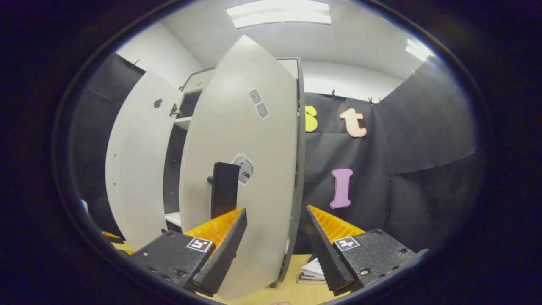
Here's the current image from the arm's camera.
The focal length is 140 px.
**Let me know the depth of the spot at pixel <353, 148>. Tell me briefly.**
Maybe 79.1cm.

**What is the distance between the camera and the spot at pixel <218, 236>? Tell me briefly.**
Depth: 8.4cm.

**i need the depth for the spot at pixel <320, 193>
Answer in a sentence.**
Its depth is about 76.4cm.

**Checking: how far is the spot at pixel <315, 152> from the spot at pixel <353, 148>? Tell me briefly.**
Close to 28.1cm.

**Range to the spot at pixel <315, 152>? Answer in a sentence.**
The camera is 82.5cm from the spot at pixel <315, 152>.

